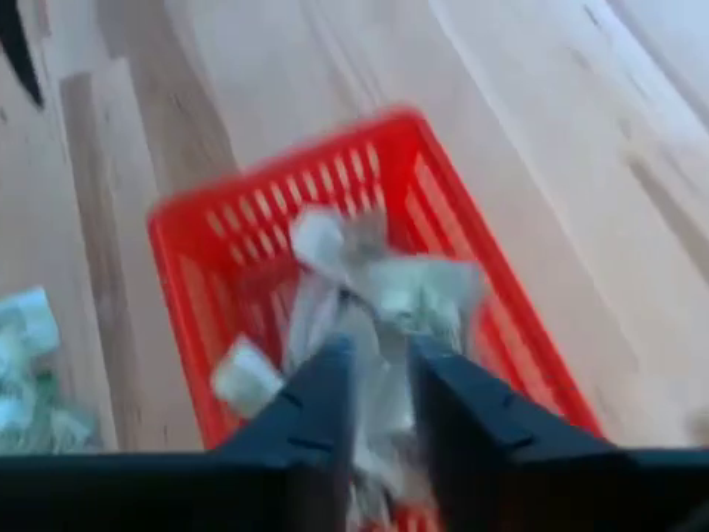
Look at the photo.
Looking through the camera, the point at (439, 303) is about 164 millimeters away.
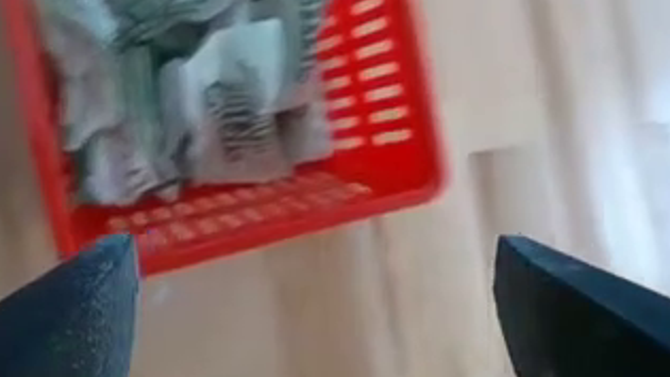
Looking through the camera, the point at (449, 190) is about 276 millimeters away.
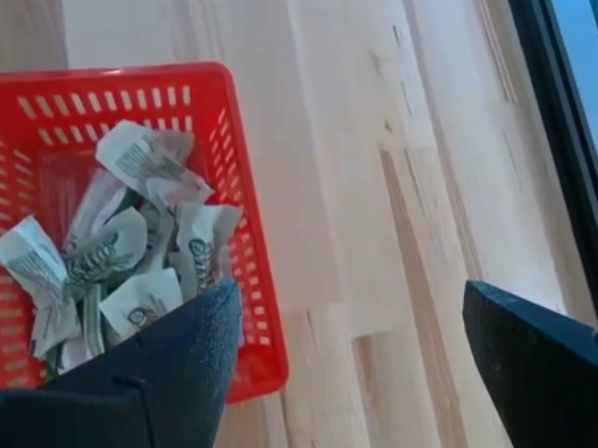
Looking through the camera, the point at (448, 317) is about 269 millimeters away.
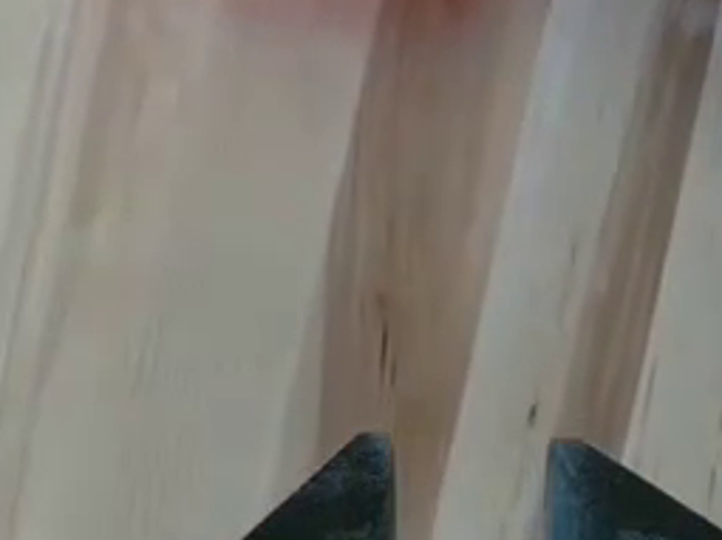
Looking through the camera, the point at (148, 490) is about 244 millimeters away.
